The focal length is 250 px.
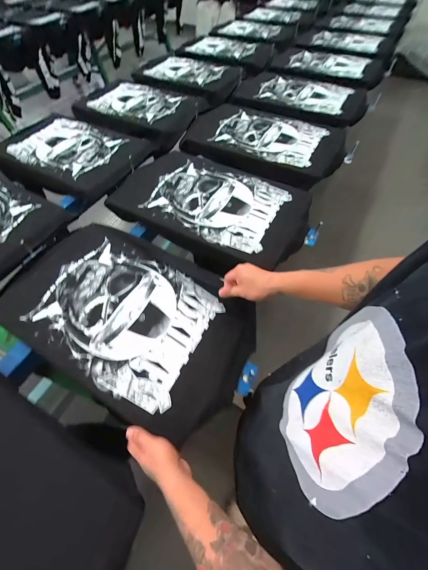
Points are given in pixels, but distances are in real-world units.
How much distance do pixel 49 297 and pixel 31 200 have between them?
463 mm

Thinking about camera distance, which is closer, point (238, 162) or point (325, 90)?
point (238, 162)

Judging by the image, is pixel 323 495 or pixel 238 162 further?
pixel 238 162

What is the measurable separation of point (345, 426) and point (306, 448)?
65 millimetres

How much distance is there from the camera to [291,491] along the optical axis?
0.959ft

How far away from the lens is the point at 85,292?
0.66 meters

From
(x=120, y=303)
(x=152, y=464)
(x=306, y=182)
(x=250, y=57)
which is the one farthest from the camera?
(x=250, y=57)

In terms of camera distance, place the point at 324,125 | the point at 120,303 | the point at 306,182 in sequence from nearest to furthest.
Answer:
the point at 120,303 → the point at 306,182 → the point at 324,125

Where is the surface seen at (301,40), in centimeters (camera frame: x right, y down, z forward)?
(69.2, -196.0, 204.5)

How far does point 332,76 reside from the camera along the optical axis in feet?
5.52

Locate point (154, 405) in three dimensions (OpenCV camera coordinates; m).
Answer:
(-0.131, 0.260, 0.519)

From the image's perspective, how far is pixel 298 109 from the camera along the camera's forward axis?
4.358 ft

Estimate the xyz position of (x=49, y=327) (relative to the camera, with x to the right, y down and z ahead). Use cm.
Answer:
(-42.4, 10.9, 59.9)

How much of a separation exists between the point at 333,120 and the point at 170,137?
82.9 centimetres

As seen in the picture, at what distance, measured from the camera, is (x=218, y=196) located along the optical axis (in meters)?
0.90

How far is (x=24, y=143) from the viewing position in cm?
104.8

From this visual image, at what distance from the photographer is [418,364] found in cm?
19.6

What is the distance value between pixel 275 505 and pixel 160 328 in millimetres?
400

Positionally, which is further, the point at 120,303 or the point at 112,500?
the point at 120,303

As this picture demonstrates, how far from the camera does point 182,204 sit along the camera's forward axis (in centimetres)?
86.9

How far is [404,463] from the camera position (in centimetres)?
17.6

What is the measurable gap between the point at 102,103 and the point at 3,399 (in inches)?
57.32

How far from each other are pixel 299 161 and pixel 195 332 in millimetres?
867
